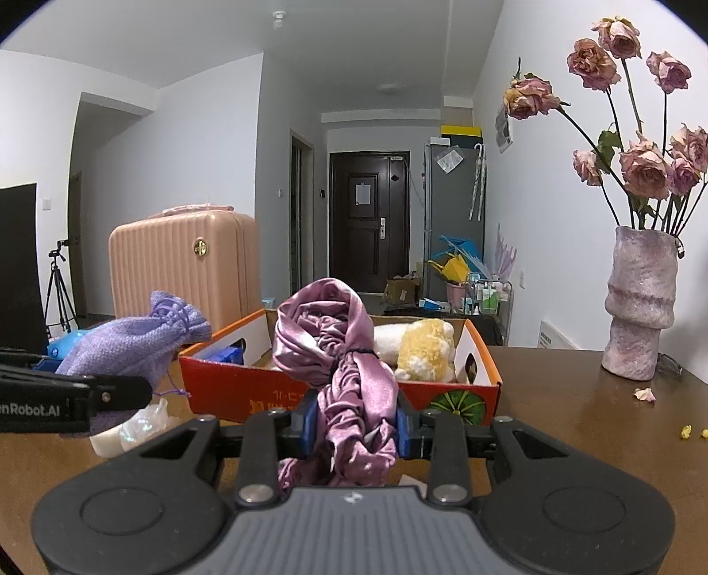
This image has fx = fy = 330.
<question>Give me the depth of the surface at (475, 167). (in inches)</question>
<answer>The surface at (475, 167) sits about 102.7 in away.</answer>
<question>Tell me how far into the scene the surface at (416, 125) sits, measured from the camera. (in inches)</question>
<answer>Roughly 158.9 in from the viewpoint.</answer>
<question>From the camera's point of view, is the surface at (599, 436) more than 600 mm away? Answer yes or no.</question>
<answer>no</answer>
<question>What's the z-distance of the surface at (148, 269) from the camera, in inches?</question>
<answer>19.9 in from the camera.</answer>
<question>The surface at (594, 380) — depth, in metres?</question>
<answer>It's roughly 0.402 m from the lens.</answer>
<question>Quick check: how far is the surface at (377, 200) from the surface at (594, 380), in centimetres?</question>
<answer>Best guess: 451.6 cm.</answer>
